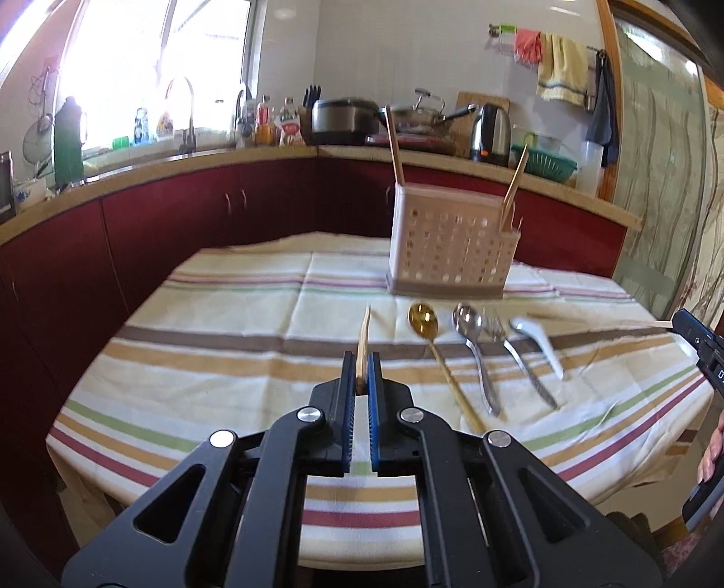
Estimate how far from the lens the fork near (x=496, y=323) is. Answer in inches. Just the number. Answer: 13.1
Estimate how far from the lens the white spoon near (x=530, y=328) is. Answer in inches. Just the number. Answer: 12.2
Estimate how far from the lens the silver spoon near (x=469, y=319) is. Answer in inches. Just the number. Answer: 12.8
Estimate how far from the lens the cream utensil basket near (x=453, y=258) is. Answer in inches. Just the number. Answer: 14.2
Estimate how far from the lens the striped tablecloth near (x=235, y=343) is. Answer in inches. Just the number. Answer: 11.0
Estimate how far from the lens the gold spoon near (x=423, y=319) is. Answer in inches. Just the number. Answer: 12.5
